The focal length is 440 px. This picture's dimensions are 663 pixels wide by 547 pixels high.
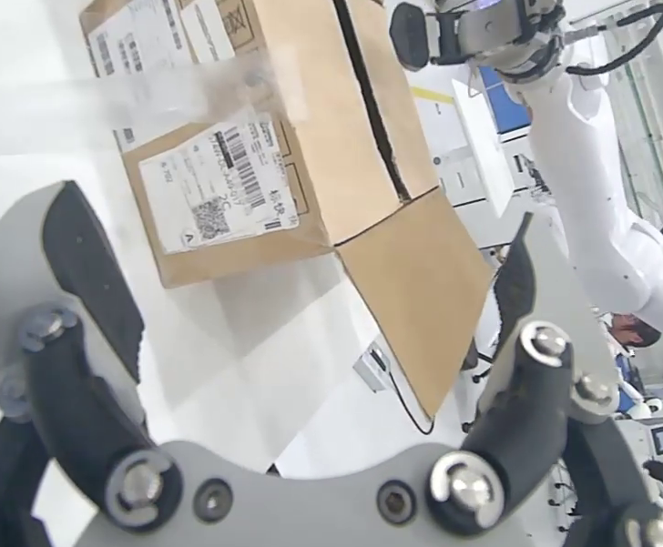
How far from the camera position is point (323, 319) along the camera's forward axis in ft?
1.840

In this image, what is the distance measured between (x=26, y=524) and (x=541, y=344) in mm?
96

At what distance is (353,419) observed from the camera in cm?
185.2

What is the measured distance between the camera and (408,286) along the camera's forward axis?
326 mm

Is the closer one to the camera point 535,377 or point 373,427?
point 535,377

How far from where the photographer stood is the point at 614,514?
0.243 feet

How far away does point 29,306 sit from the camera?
0.252ft

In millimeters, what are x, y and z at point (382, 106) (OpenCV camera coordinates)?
(51, -164, 416)

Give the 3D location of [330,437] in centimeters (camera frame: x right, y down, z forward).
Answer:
(-0.8, 59.2, 170.5)

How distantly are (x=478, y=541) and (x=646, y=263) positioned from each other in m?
0.644

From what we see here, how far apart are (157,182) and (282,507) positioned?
309mm

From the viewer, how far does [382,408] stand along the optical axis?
204.4cm

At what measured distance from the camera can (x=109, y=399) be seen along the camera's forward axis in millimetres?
75

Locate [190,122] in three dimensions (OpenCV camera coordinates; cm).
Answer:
(-10.0, -10.7, 29.3)

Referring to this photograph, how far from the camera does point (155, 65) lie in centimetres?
29.6

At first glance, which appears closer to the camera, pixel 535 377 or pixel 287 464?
pixel 535 377

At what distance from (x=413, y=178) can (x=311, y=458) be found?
137.2 centimetres

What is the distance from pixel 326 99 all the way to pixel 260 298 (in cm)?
23.2

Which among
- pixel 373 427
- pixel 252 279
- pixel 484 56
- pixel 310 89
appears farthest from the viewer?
pixel 373 427

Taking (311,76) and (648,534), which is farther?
(311,76)

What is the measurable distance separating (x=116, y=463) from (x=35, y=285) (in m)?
0.035

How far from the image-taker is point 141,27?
29.0cm

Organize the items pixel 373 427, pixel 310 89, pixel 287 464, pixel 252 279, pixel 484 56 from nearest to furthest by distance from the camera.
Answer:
pixel 310 89
pixel 484 56
pixel 252 279
pixel 287 464
pixel 373 427
